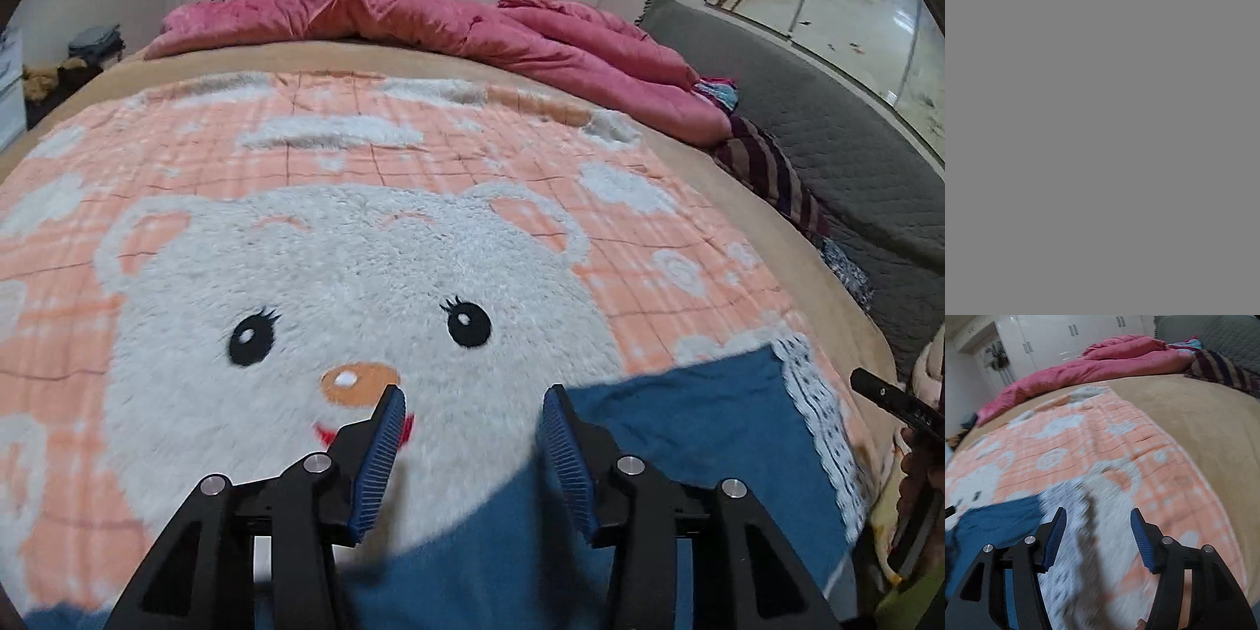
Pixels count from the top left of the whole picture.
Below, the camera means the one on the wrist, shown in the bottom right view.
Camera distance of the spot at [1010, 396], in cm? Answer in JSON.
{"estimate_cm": 81.2}

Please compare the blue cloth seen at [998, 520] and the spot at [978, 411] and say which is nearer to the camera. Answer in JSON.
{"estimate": "blue cloth seen at [998, 520]"}

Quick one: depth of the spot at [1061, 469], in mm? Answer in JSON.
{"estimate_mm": 255}

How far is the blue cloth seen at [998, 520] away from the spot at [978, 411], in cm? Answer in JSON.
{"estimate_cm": 309.4}

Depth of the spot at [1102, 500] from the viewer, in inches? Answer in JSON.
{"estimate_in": 7.5}

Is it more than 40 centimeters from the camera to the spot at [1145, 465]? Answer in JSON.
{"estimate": false}

